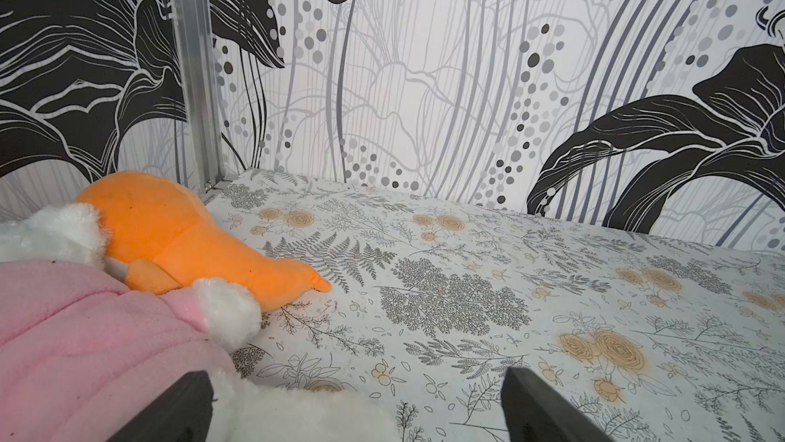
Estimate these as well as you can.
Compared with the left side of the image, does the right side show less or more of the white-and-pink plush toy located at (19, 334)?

Less.

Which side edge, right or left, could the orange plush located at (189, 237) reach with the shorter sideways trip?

Left.

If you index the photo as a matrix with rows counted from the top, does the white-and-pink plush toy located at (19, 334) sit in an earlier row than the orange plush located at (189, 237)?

No.

